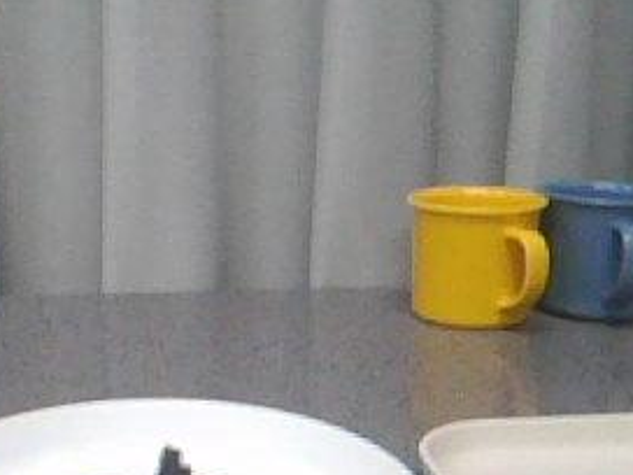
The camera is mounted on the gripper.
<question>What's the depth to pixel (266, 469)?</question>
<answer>436 millimetres</answer>
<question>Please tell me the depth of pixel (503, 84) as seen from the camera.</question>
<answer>757 millimetres</answer>
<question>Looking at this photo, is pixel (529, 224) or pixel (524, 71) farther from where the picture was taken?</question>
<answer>pixel (524, 71)</answer>
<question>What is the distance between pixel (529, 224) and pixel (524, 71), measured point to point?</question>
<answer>141 millimetres</answer>
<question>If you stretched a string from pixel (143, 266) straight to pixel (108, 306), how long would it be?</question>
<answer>39 millimetres</answer>
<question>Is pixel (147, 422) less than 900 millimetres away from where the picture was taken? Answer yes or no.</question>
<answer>yes</answer>
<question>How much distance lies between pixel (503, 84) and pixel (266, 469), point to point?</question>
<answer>395 millimetres</answer>
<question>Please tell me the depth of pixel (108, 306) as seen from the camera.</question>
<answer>692 millimetres</answer>
